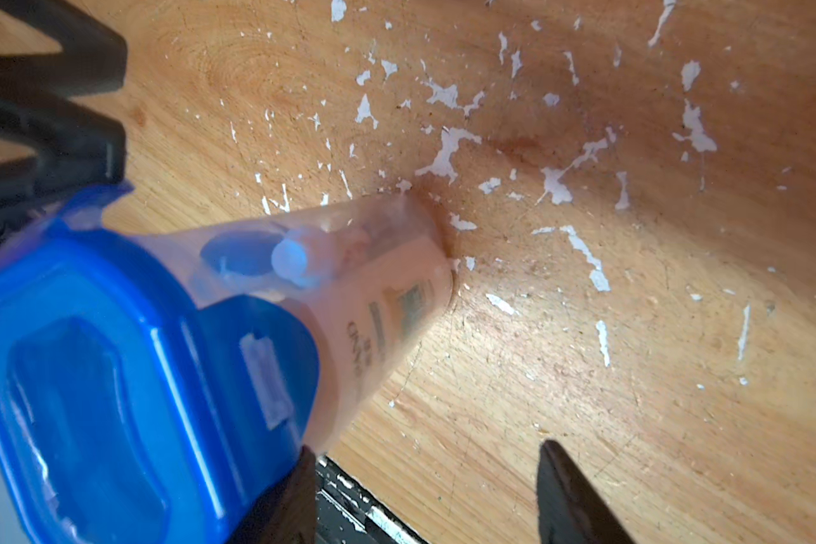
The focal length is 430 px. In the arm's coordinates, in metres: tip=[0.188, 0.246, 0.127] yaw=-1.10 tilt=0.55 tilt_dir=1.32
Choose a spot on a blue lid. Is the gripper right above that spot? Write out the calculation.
Blue lid: pixel (143, 401)
Where the gripper would land: (533, 315)
Gap right in the picture ≈ -0.042 m
Gap up in the picture ≈ 0.021 m (measured parallel to the ground, though from here the point appears below the landing spot)
Picture right, in the arm's axes = (cos(yaw), sin(yaw)) = (cos(-1.10), sin(-1.10)) = (0.454, -0.891)
Picture up, in the arm's axes = (-sin(yaw), cos(yaw)) = (0.891, 0.454)
Move = gap right × picture right + gap up × picture up = -0.042 × (0.454, -0.891) + 0.021 × (0.891, 0.454) = (0.000, 0.047) m
New position = tip + move = (0.188, 0.246) + (0.000, 0.047) = (0.188, 0.293) m
Length of the move = √(0.000² + 0.047²) = 0.047 m
Lined up (within 0.02 m)? 0.047 ≥ 0.02, so no
